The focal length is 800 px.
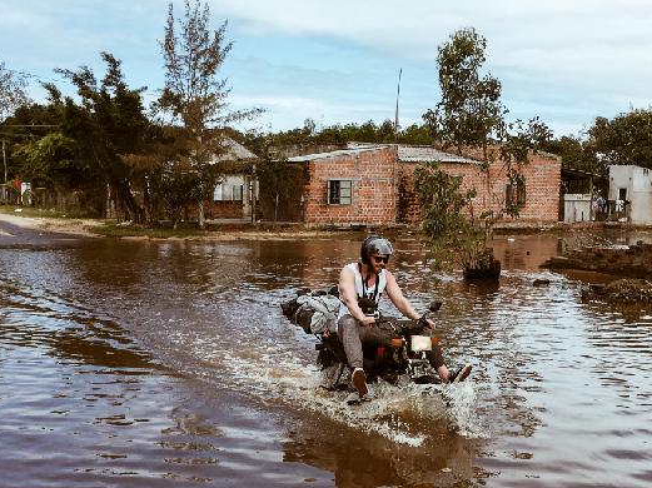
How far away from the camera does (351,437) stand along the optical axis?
22.5 feet

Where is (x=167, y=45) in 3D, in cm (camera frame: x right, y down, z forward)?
(-783, -977, 4067)

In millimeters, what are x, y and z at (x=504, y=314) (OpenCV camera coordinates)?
(3279, 1292, 14440)

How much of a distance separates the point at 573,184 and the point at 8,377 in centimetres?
4930

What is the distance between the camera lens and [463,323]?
13.3 metres

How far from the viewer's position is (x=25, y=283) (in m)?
18.5

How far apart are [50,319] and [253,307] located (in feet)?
11.8

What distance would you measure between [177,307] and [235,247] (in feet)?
57.3

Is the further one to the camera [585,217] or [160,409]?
[585,217]

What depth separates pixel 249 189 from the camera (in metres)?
47.4

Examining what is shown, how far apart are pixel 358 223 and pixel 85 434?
36102 mm

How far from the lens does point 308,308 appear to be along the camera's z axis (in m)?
8.90

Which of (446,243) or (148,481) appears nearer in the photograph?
(148,481)

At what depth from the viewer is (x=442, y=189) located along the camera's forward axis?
1943cm

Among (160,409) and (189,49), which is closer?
(160,409)

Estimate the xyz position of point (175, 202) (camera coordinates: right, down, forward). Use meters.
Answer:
(-7.47, -2.06, 40.48)

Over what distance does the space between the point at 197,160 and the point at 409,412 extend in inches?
1327

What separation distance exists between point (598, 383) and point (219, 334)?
5671 mm

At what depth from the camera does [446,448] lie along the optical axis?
652cm

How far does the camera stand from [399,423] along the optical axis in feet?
24.0

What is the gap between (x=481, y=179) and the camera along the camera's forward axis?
45.2m

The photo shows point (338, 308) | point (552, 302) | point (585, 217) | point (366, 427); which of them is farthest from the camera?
point (585, 217)

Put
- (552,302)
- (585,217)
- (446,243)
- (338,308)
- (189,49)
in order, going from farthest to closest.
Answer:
(585,217), (189,49), (446,243), (552,302), (338,308)
